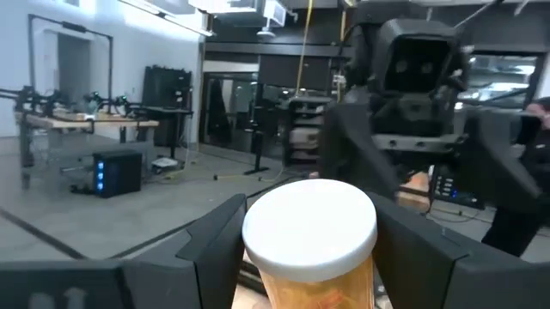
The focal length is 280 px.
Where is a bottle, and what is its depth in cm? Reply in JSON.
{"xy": [310, 240], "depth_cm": 8.4}
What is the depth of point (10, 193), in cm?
303.8
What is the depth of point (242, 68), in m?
5.601
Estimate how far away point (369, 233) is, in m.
0.082
